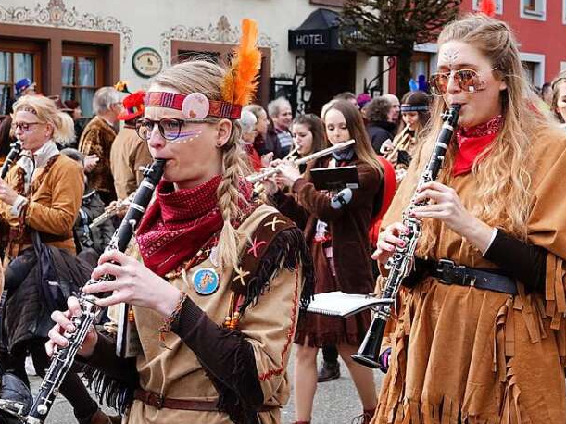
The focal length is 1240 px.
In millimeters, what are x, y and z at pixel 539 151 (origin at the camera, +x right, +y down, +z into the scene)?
(743, -176, 3608)

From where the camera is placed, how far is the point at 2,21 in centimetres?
1426

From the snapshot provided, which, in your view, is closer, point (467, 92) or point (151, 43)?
point (467, 92)

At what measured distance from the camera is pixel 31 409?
9.83ft

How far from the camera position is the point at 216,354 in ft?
9.57

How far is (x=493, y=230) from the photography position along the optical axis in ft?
11.4

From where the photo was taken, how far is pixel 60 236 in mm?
6696

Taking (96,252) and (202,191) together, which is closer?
(202,191)

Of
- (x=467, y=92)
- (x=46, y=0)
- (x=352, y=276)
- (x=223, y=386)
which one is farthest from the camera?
(x=46, y=0)

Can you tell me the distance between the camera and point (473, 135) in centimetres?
376

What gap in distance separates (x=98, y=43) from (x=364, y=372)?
994cm

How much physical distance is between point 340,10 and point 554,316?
16585 millimetres

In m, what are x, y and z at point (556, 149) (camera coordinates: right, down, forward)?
(0.79, -0.18, 3.60)

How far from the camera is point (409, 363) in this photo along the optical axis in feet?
12.1

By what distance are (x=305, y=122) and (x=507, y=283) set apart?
4791 mm

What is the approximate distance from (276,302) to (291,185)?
4317mm

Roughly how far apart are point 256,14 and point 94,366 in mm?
15504

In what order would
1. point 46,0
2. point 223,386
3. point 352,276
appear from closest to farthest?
1. point 223,386
2. point 352,276
3. point 46,0

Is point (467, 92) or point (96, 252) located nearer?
point (467, 92)

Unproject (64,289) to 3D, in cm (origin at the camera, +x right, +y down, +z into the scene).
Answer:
(-114, 40, 647)

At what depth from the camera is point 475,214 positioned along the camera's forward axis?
11.9 ft

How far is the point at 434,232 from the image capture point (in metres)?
3.70

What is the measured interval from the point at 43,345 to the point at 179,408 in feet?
11.7
